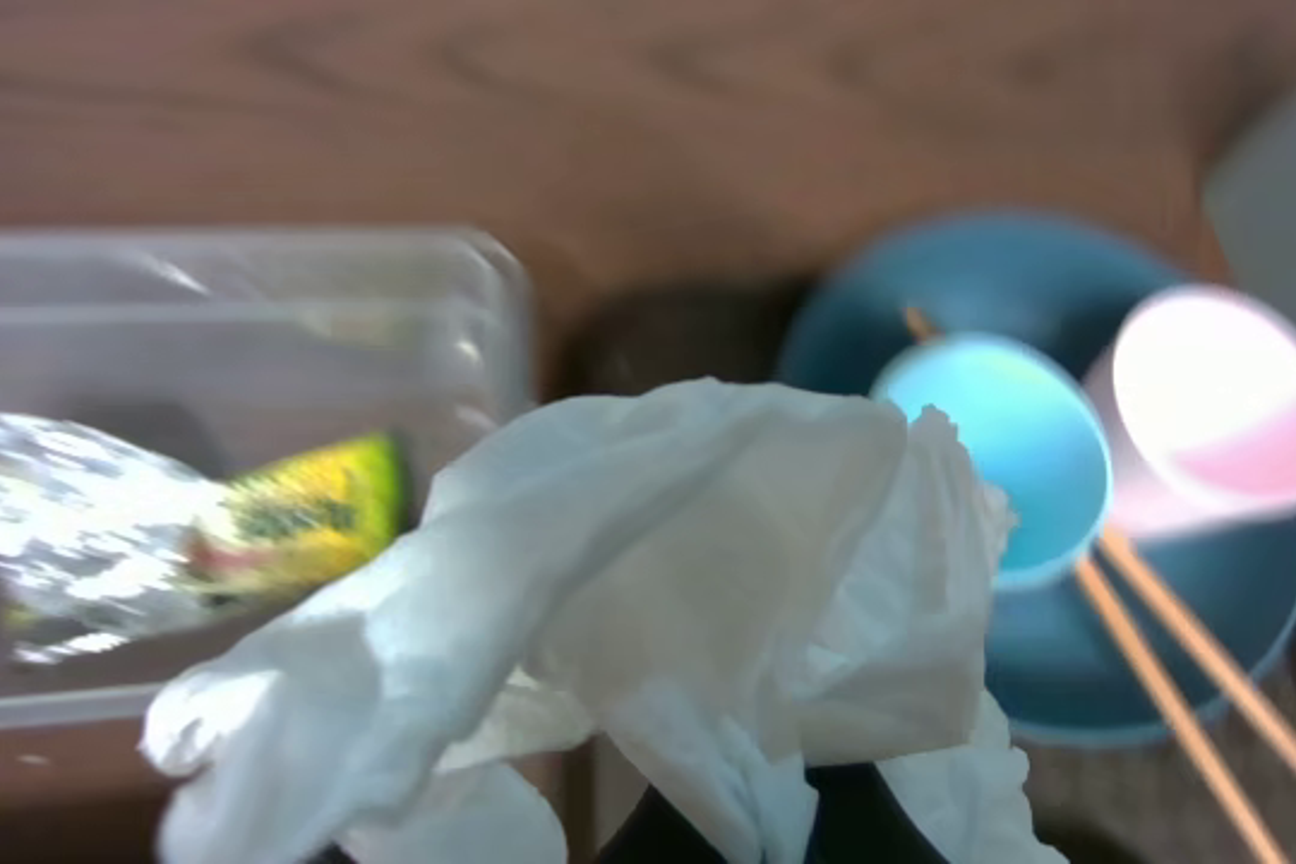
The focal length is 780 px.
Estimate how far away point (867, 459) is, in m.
0.088
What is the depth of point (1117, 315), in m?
0.328
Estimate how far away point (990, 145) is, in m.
0.399
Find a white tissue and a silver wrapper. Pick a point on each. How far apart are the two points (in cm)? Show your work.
White tissue: pixel (714, 543), depth: about 8.9 cm
Silver wrapper: pixel (94, 502), depth: about 25.0 cm
Difference across the image: about 21.1 cm
Depth difference = 25.0 - 8.9 = 16.1 cm
Straight-line distance = sqrt(difference across the image^2 + depth difference^2) = sqrt(21.1^2 + 16.1^2) = 26.5 cm
